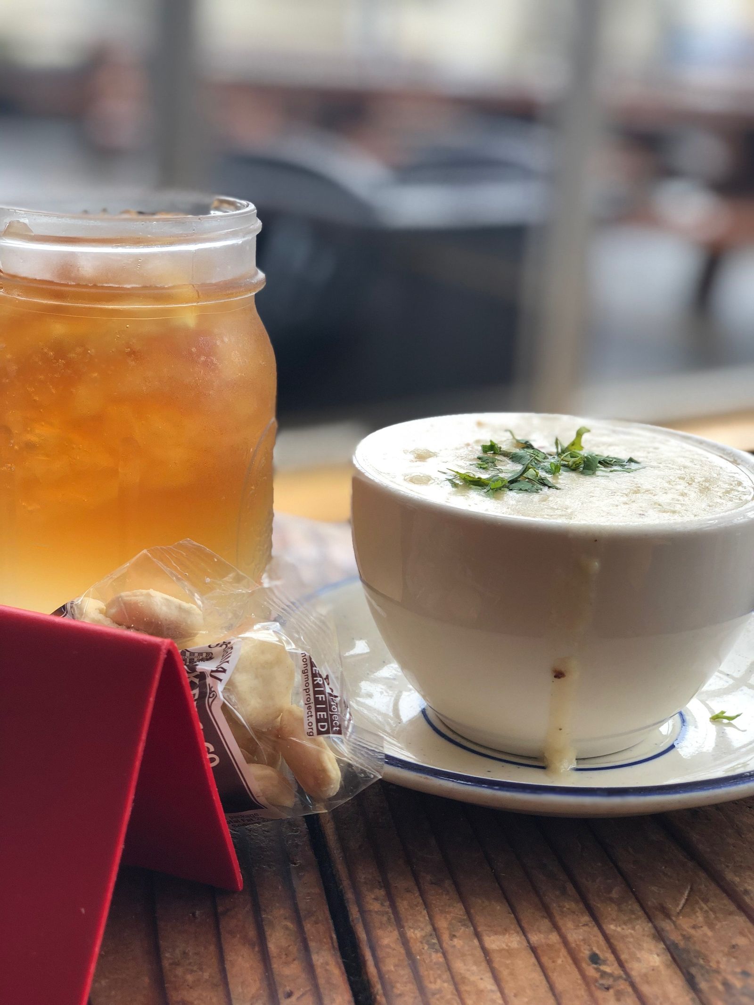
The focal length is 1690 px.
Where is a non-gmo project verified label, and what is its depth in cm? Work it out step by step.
Location: (319, 700)
Edge pixels: (305, 652), (329, 736)
Apparent size = sqrt((329 - 305)**2 + (736 - 652)**2) = 87 px
True size ~ 2.0 cm
Distance from the camera = focal length * true size / apparent size = 1690 * 2.0 / 87 = 38.9 cm
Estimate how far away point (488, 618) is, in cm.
40.2
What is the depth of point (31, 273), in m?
0.44
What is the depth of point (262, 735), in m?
0.39
